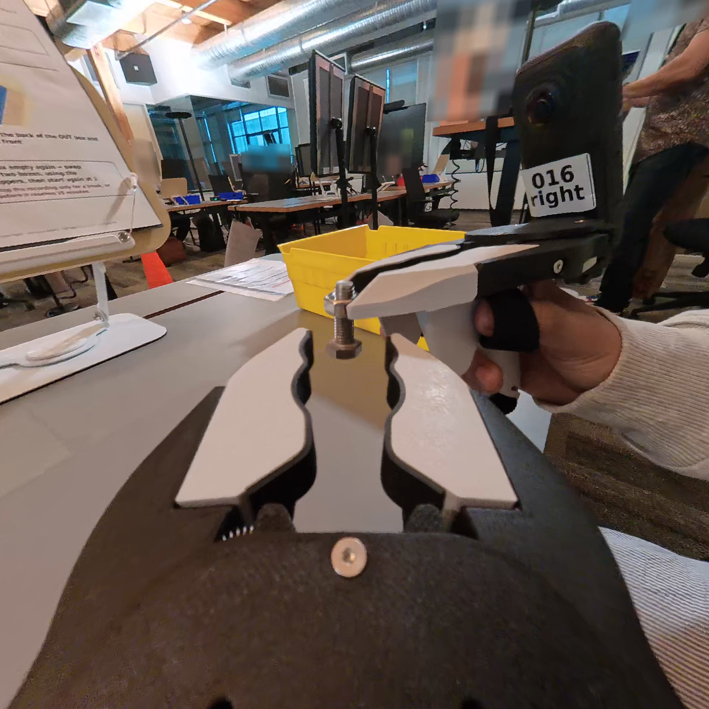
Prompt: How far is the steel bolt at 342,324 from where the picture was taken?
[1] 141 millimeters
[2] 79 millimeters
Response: [1] 141 millimeters

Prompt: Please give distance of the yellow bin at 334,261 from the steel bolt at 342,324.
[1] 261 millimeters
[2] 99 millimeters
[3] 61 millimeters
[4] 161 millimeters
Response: [1] 261 millimeters

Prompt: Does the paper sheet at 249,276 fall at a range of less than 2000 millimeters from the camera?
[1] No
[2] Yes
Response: [2] Yes

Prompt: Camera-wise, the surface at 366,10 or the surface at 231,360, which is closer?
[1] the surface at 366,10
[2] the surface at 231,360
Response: [2] the surface at 231,360

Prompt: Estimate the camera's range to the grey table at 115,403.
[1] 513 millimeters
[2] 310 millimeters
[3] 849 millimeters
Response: [2] 310 millimeters

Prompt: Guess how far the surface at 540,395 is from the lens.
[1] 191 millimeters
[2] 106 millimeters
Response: [1] 191 millimeters

